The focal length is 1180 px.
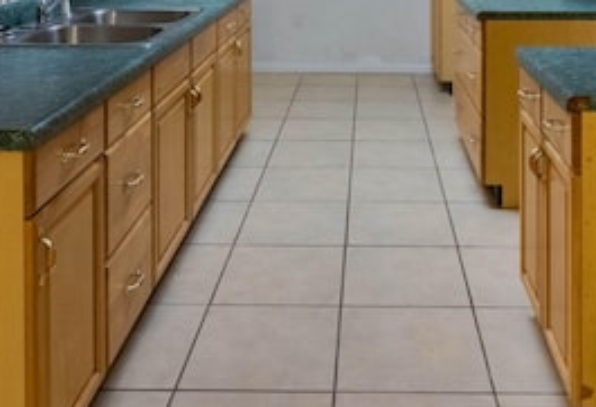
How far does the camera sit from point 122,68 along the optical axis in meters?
3.04

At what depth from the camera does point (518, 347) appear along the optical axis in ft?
11.1

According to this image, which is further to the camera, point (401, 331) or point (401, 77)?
point (401, 77)

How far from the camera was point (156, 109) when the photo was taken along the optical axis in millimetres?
3666

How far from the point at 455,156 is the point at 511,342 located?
273 centimetres

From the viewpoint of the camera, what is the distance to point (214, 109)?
5.06 metres

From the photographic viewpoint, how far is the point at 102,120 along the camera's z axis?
112 inches

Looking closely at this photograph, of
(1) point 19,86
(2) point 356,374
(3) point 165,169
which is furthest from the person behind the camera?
(3) point 165,169

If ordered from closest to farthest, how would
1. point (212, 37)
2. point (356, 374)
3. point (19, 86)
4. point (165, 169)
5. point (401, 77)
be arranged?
1. point (19, 86)
2. point (356, 374)
3. point (165, 169)
4. point (212, 37)
5. point (401, 77)

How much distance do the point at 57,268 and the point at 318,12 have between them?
6.81 metres

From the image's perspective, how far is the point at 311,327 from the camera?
140 inches

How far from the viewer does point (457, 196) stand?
17.0 ft

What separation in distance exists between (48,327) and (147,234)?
1.17 m

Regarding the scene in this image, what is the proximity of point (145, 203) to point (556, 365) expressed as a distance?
1.24m

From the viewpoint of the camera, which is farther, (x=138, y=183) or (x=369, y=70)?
(x=369, y=70)

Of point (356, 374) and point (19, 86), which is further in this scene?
point (356, 374)

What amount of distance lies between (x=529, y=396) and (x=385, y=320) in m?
0.67

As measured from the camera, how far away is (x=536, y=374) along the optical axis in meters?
3.18

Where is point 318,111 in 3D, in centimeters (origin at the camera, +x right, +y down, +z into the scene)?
(13, -58, 742)

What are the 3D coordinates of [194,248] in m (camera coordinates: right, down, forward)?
(-0.38, 0.16, 4.38)

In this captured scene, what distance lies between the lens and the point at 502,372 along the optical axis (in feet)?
10.5

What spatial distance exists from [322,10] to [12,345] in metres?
7.05

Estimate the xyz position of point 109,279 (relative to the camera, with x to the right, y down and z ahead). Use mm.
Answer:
(-471, 190, 2957)
